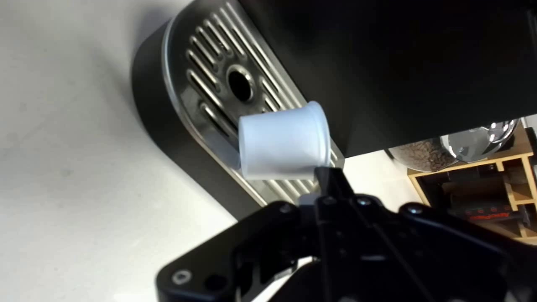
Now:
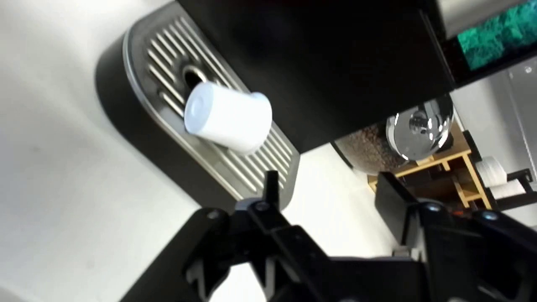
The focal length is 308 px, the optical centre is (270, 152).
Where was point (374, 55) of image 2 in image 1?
[458, 62]
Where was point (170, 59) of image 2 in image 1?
[213, 58]
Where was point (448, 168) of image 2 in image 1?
[501, 169]
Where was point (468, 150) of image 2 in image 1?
[530, 152]
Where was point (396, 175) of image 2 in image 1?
[440, 171]
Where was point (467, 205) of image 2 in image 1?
[516, 209]
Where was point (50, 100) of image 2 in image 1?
[79, 109]
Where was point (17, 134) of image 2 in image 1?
[43, 154]
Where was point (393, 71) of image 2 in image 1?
[477, 83]
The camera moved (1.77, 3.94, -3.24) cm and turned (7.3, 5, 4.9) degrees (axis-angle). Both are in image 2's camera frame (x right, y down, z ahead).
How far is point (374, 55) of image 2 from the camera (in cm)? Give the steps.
In image 1: (458, 62)
Lens distortion: small
With the camera's turn undone = (458, 62) rotated by (-7.3, -5, -4.9) degrees = (412, 93)
Parallax in x = 412 − 374 = 38 px
Pixels from centre = 412 − 270 = 142 px
Depth = (focal length × move right − pixels from centre × move ahead) / parallax = (308 × 1.77 − 142 × (-3.24)) / 38 = (545.16 − (-460.08)) / 38 = 1005.24 / 38 = 26.5 cm
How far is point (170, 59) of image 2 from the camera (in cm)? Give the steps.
In image 1: (213, 58)
Lens distortion: small
With the camera's turn undone = (213, 58) rotated by (-7.3, -5, -4.9) degrees = (181, 104)
Parallax in y = 104 − 59 = 45 px
Pixels from centre = 104 − 152 = -48 px
Depth = (focal length × move down − pixels from centre × move ahead) / parallax = (308 × 3.94 − (-48) × (-3.24)) / 45 = (1213.52 − 155.52) / 45 = 1058 / 45 = 23.5 cm
